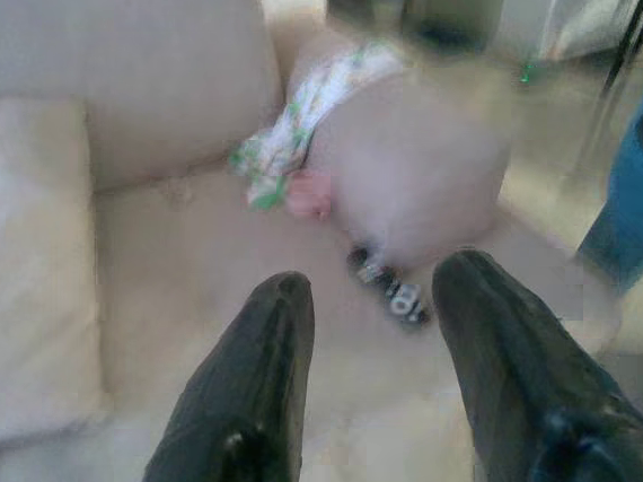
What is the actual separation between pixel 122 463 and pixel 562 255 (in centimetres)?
71.7

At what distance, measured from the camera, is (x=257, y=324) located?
0.244ft

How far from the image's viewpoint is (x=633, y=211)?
835 mm

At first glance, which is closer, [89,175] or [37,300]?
[37,300]

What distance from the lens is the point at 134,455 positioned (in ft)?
1.712

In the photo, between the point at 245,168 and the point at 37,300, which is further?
the point at 245,168

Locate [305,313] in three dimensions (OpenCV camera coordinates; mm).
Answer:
(-3, 14, 91)

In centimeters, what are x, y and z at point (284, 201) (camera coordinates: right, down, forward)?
(-6.7, -7.1, 83.2)

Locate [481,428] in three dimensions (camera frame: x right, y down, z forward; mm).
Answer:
(27, 32, 78)

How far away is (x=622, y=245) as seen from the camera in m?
0.890

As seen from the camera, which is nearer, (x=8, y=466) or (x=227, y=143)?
(x=8, y=466)

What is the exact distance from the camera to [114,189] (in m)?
0.894

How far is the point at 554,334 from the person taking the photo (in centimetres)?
6.7

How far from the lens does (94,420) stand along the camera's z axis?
53.0 cm

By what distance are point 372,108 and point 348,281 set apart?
30.3 centimetres

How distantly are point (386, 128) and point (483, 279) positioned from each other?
0.678 metres

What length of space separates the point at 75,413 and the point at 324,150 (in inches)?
21.35

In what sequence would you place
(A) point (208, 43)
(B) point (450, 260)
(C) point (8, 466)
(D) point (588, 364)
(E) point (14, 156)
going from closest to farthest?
(D) point (588, 364), (B) point (450, 260), (C) point (8, 466), (E) point (14, 156), (A) point (208, 43)

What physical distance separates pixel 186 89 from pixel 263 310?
879mm

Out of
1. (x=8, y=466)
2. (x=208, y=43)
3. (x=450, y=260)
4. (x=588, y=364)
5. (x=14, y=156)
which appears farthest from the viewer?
(x=208, y=43)

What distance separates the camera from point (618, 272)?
92.7 centimetres

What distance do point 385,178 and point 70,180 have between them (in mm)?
481

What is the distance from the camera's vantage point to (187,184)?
887 millimetres
